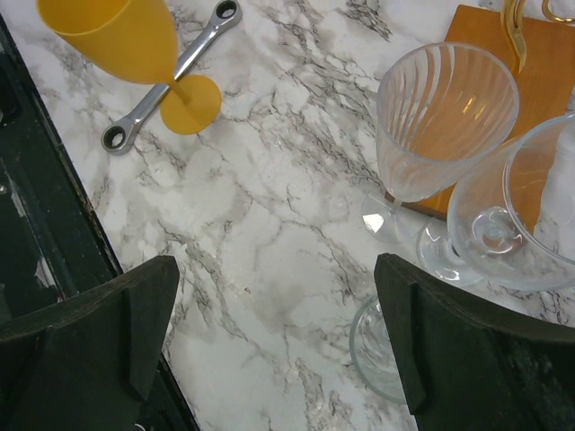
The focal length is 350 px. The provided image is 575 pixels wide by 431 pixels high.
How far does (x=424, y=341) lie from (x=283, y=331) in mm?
250

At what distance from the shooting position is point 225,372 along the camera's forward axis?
0.34 meters

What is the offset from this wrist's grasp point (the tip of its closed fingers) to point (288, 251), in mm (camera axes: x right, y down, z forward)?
(5, 14, 200)

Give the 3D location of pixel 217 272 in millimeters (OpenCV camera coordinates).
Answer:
(-73, 56, 358)

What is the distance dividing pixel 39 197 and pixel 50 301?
0.13m

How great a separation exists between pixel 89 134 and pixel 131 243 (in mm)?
153

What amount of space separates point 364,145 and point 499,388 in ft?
1.03

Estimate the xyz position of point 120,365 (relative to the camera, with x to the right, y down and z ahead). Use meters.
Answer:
(-0.048, 0.042, 0.100)

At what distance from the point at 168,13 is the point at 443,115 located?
0.24 metres

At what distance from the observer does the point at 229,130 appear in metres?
0.39

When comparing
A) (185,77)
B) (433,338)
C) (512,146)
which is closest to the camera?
(433,338)

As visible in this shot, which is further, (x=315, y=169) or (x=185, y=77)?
(x=185, y=77)

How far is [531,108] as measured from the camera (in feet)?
1.02

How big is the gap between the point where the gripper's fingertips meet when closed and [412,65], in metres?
0.10

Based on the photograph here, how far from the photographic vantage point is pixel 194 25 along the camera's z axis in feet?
1.41

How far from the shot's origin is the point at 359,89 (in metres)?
0.37

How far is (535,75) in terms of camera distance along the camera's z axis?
1.045ft

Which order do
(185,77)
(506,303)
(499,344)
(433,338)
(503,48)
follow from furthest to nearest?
(185,77) → (503,48) → (506,303) → (433,338) → (499,344)

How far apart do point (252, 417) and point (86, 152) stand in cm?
34.8

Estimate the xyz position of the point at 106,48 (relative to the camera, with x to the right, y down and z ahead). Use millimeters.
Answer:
(-133, -123, 253)

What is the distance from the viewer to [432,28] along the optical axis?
0.37m

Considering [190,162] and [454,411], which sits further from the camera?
[190,162]

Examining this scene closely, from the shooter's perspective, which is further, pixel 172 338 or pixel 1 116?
pixel 1 116

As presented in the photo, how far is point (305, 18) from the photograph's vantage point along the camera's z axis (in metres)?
0.40

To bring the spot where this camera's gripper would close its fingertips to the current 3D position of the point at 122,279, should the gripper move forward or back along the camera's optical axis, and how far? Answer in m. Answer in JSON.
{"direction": "back", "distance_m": 0.036}

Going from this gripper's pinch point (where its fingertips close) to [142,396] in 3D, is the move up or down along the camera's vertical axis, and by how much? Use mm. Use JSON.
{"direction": "down", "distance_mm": 38}

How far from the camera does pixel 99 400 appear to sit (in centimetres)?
8.8
